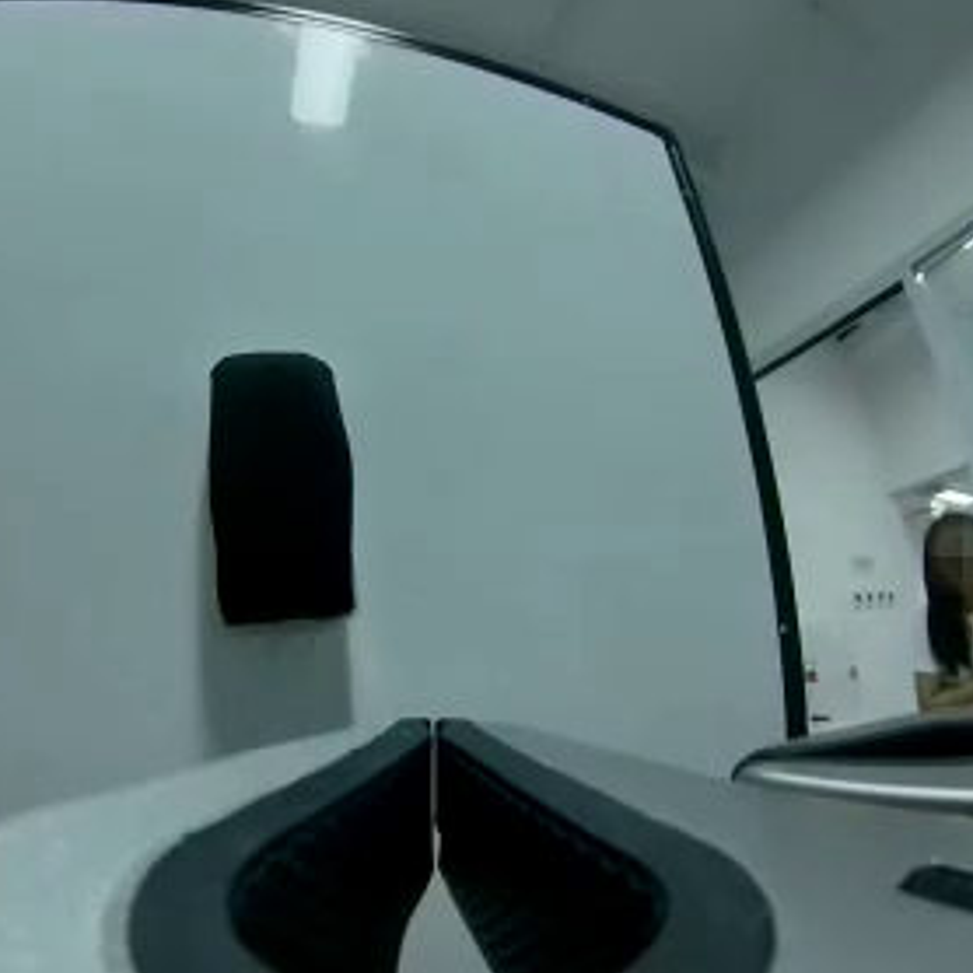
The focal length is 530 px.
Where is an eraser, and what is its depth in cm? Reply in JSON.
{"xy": [281, 488], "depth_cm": 20.0}
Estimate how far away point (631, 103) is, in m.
2.019
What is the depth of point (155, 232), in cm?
25.7
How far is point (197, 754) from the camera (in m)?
0.185
